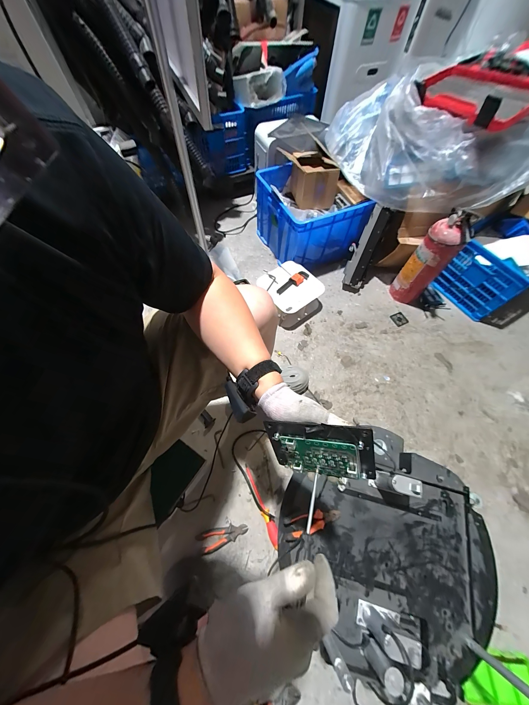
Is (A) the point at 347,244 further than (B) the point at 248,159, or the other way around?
(B) the point at 248,159

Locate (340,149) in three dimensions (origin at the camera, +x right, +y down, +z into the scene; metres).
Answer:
(0.328, -0.881, 1.036)

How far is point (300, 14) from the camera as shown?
1596 millimetres

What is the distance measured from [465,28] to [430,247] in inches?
47.24

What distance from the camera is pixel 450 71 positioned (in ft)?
2.964

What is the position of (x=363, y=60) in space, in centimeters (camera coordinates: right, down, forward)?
(53.3, -157.8, 129.2)

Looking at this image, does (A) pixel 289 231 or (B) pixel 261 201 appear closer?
(A) pixel 289 231

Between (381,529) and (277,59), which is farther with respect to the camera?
(277,59)

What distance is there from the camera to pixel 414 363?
1.036 meters

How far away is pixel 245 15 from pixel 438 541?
230.1cm

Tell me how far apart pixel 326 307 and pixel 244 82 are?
3.654 ft

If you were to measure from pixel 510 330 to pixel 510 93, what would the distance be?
869 mm

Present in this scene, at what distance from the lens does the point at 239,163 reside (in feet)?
4.566

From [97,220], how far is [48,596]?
1.466 feet

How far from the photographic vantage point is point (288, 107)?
4.326 feet

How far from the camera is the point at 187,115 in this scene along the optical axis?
0.937m

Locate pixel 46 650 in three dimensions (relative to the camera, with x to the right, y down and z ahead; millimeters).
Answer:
(-243, 332, 266)

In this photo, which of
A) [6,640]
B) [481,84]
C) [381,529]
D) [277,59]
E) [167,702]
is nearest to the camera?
[167,702]

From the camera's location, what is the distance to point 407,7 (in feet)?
3.740

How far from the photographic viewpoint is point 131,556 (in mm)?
400

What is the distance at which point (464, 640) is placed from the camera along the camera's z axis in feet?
1.800

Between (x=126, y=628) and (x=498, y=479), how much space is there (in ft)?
3.673

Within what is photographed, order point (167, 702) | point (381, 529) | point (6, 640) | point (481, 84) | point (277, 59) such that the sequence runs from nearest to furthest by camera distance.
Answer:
point (167, 702) → point (6, 640) → point (381, 529) → point (481, 84) → point (277, 59)
